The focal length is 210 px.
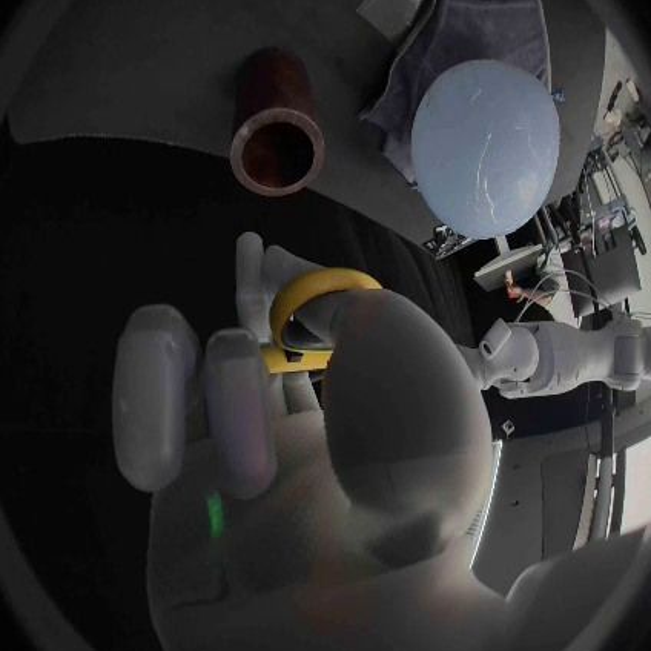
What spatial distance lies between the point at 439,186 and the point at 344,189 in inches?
8.36

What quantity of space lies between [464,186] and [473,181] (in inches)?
0.42

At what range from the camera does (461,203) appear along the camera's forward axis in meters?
0.169

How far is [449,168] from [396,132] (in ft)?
0.451

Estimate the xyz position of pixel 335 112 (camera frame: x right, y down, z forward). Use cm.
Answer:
(1.3, -22.4, 21.5)

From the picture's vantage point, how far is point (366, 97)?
0.199 metres

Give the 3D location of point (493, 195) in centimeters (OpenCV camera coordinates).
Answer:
(15.9, -9.7, 14.1)

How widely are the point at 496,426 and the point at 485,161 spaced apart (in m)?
3.390

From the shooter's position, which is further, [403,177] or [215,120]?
[403,177]

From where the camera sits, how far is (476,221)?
17.4 centimetres

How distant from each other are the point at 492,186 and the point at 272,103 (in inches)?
7.73

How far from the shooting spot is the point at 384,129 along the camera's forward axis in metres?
0.240

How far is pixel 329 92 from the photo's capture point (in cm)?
18.9

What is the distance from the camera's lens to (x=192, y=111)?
0.160m

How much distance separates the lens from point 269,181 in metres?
0.181

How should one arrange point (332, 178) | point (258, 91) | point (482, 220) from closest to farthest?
point (258, 91), point (482, 220), point (332, 178)

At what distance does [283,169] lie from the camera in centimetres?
18.8

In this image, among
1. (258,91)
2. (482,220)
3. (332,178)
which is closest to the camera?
(258,91)

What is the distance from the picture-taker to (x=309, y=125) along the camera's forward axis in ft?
0.428

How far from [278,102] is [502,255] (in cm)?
182.4

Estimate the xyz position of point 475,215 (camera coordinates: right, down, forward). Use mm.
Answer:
(156, -90, 169)

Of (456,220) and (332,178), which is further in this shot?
(332,178)

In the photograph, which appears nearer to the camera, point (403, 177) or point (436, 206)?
point (436, 206)
